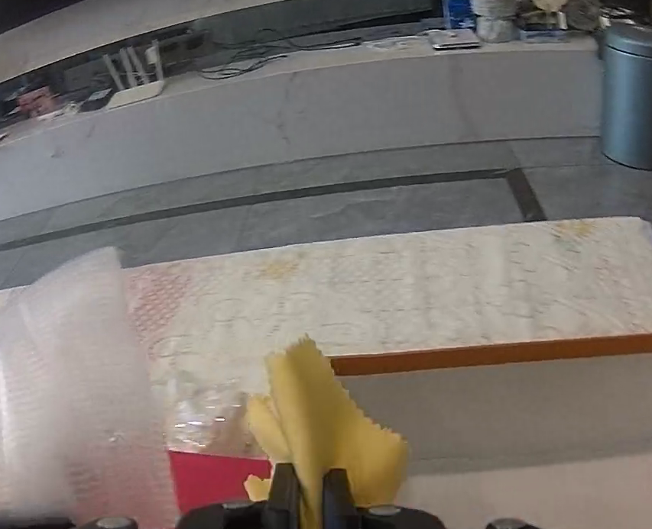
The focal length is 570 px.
the point at (241, 95) distance from viewpoint	166 cm
the point at (326, 27) distance from viewpoint	178 cm
the point at (307, 169) distance from viewpoint	172 cm
